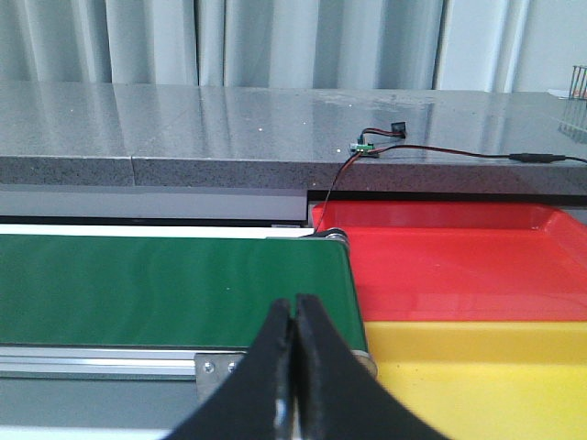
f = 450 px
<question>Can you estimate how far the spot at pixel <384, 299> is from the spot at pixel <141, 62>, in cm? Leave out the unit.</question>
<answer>92.2</answer>
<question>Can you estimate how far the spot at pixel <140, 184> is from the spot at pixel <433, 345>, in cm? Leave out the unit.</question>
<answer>39.4</answer>
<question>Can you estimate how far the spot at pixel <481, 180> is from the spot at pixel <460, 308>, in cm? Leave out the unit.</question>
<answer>19.8</answer>
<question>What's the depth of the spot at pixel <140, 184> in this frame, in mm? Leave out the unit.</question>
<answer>573</answer>
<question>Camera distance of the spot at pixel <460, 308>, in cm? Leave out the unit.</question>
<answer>44.2</answer>
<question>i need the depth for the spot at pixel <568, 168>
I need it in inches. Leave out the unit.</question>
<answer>22.1</answer>
